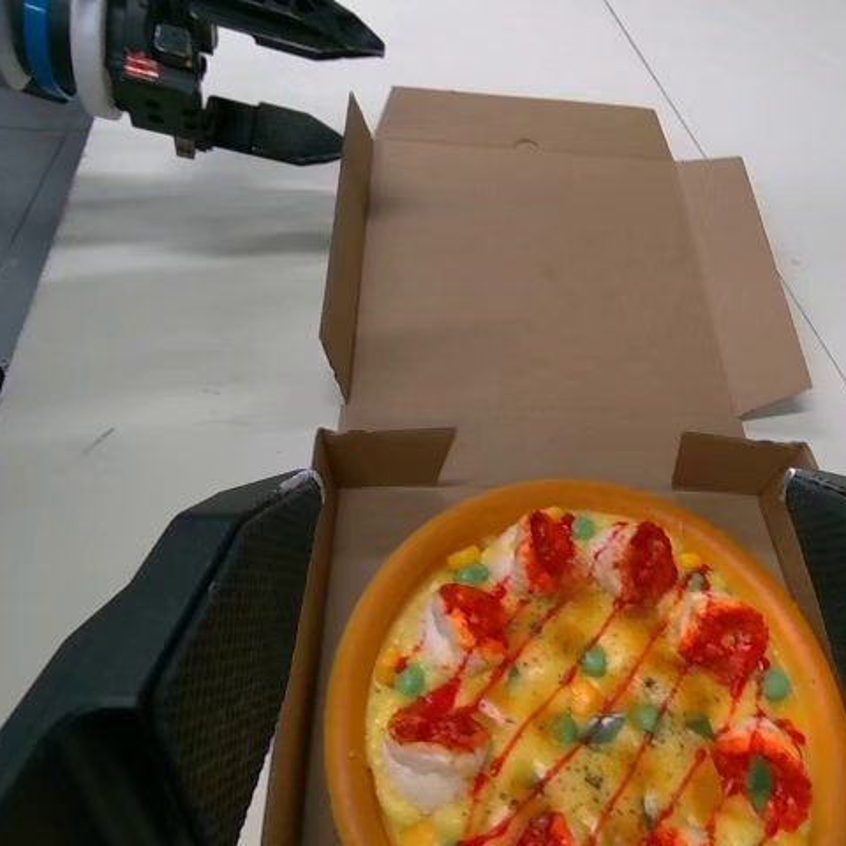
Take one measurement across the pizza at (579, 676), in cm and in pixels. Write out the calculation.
Physical span ≈ 14.5 cm
Edge pixels: (372, 676), (792, 676)
Apparent span = 792 - 372 = 420 px
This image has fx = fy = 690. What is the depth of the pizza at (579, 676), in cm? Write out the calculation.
Depth = focal length · physical span / apparent span = 690 · 14.5 / 420 = 23.8 cm
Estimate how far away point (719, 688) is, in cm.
23.2
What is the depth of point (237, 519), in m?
0.075
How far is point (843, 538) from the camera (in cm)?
8.7
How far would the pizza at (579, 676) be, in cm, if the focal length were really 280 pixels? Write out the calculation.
Depth = focal length · physical span / apparent span = 280 · 14.5 / 420 = 9.7 cm
